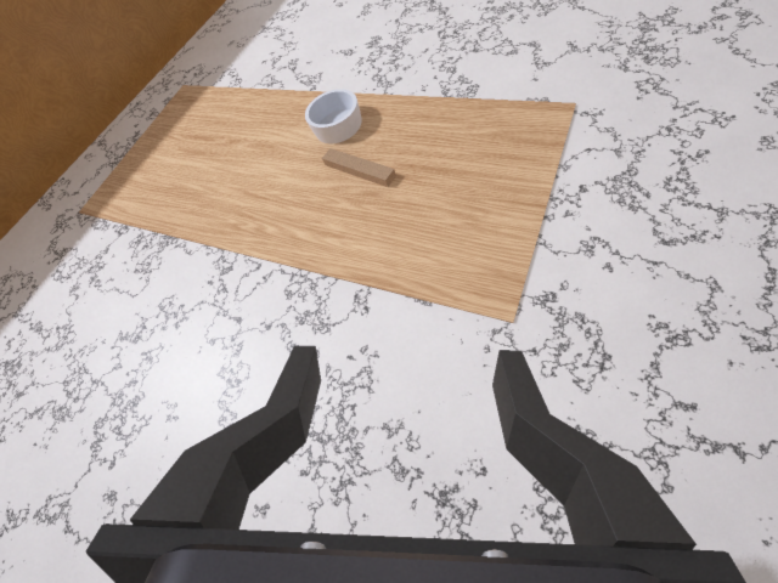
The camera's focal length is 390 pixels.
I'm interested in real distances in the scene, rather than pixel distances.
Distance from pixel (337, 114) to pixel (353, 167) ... 11 cm
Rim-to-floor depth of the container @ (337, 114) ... 2 cm
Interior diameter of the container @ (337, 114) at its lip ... 6 cm
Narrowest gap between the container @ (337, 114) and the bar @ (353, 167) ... 2 cm
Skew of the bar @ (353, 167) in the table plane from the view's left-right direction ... 34 degrees
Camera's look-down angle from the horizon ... 59 degrees
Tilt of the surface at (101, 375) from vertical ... 90 degrees
